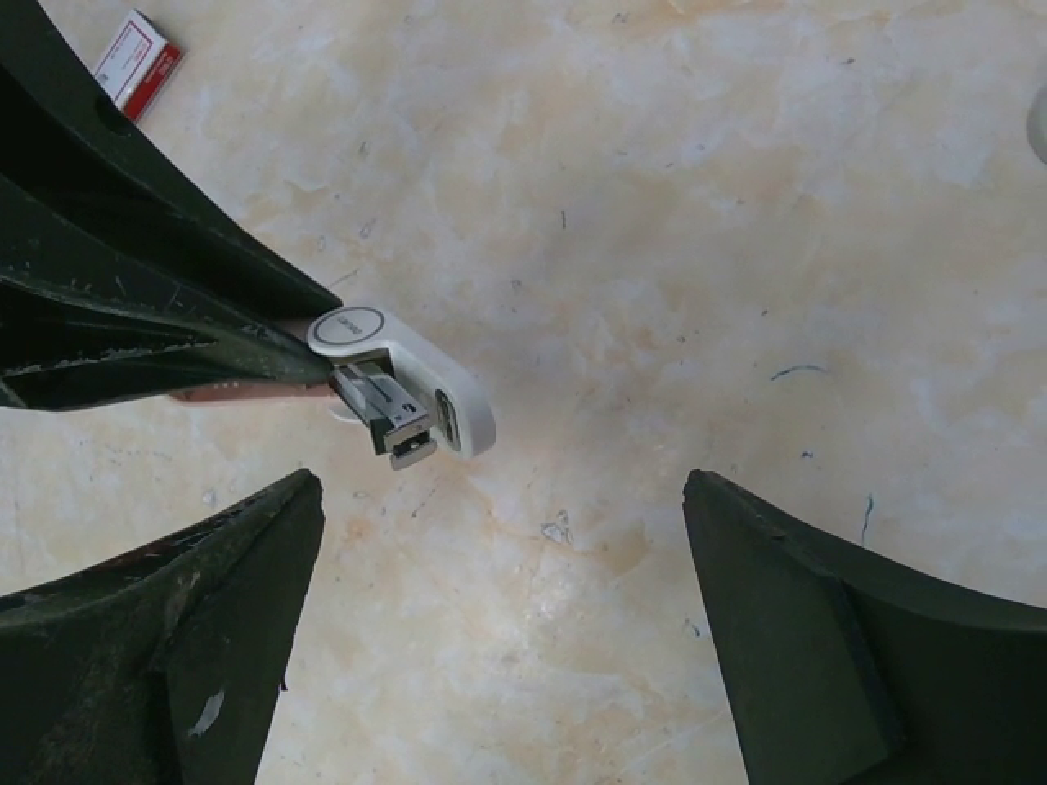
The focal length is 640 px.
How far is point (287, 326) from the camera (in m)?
0.192
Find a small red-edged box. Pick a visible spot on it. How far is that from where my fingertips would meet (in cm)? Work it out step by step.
Where the fingertips would meet: at (507, 485), depth ≈ 14.9 cm
Small red-edged box: at (139, 61), depth ≈ 33.5 cm
Forward = object depth - fingertip depth = 33.5 - 14.9 = 18.6 cm
Right of the fingertips ≈ -19.9 cm
Down from the fingertips ≈ -19.8 cm
Straight-line distance = √(forward² + right² + down²) = √(18.6² + (-19.9)² + (-19.8)²) = 33.7 cm
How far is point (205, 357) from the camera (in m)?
0.177
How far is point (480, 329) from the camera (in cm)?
25.7
